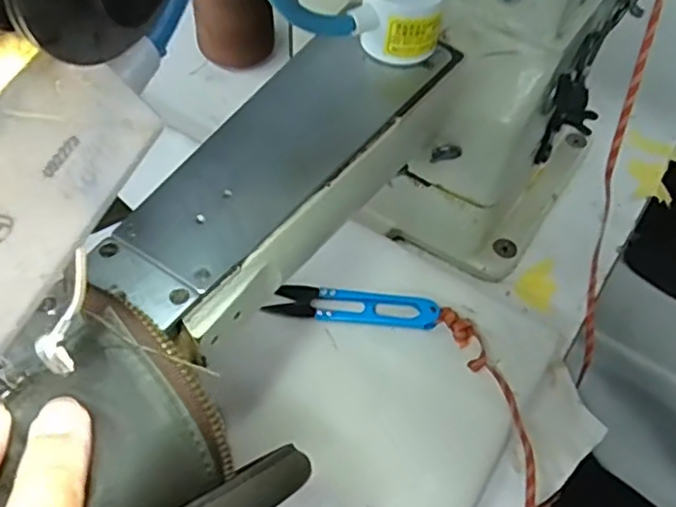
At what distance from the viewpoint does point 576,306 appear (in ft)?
1.357

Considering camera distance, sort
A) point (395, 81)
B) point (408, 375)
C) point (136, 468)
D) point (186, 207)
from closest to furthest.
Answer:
point (136, 468) < point (186, 207) < point (395, 81) < point (408, 375)

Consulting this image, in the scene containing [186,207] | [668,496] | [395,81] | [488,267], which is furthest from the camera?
[668,496]

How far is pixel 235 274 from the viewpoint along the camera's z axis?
23.3 cm

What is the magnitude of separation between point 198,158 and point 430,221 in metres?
0.189

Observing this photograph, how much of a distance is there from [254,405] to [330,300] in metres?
0.075

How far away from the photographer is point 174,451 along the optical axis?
0.193m

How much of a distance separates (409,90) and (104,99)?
0.646ft

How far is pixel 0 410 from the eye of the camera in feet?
0.620

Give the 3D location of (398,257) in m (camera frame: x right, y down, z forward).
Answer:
(0.037, 0.003, 0.397)

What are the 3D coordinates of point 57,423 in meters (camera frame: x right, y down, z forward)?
(-0.079, 0.048, 0.185)

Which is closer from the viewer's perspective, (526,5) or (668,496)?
(526,5)

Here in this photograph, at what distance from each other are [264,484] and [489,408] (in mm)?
161

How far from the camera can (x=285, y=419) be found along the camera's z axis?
1.110 feet

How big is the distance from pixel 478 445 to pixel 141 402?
0.197 metres

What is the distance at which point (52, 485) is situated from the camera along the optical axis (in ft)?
0.540

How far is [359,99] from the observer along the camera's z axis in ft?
0.930

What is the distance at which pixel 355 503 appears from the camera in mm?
317

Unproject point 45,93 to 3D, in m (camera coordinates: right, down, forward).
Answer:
(-0.047, -0.026, 0.105)

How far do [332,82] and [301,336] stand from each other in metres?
0.145

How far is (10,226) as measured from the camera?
98 mm

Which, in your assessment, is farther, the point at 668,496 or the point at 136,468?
the point at 668,496

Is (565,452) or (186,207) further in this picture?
(565,452)
